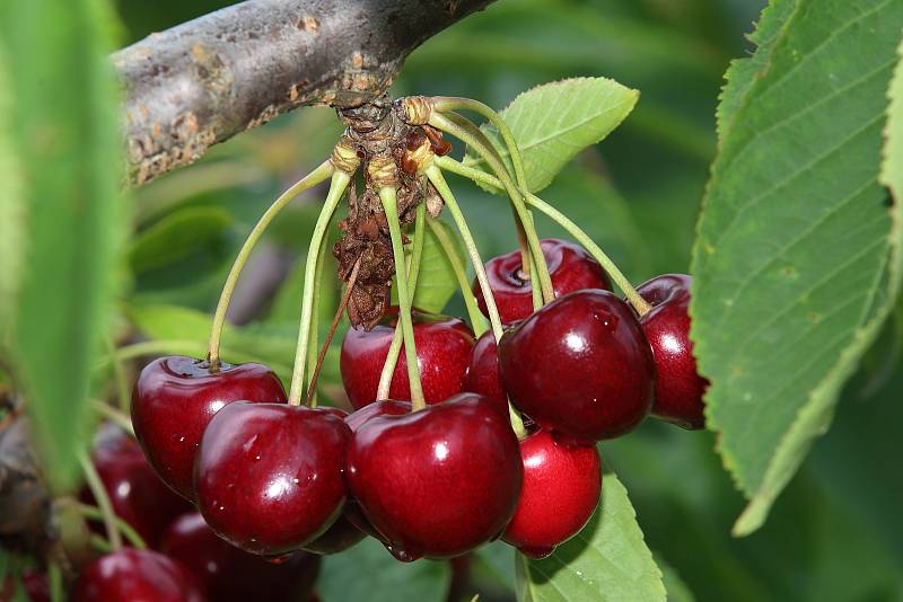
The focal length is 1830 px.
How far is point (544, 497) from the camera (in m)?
0.254
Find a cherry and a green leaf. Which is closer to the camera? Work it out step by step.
Cherry: pixel (437, 477), depth ≈ 24.1 cm
Green leaf: pixel (562, 123), depth ≈ 29.6 cm
Depths: 24.1 < 29.6
Answer: cherry
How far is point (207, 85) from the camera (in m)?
0.243
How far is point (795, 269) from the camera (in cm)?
22.7
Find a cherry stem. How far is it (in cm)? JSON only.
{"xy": [479, 272], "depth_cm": 27.0}
